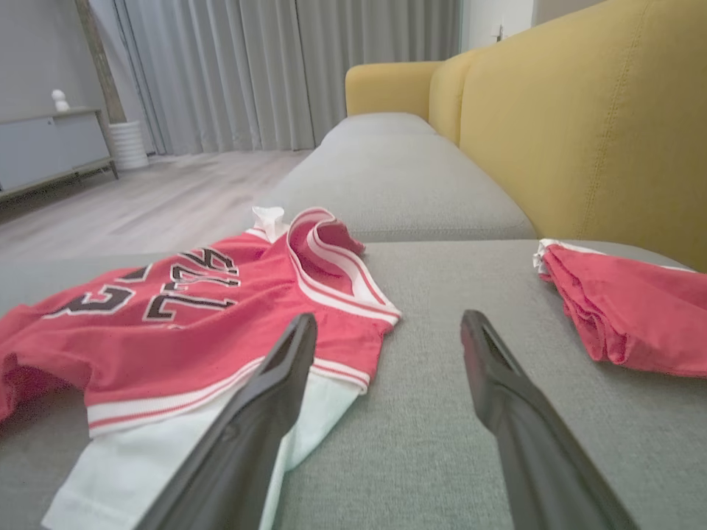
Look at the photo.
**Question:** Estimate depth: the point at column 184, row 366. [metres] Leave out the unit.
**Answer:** 0.237

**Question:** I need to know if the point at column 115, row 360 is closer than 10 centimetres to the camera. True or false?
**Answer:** False

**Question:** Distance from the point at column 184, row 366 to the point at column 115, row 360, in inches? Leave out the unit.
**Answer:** 1.5

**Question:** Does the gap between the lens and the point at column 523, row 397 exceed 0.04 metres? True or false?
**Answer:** True

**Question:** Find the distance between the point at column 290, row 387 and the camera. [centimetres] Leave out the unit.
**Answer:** 8.2

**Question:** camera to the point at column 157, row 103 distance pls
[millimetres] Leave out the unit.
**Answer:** 3532

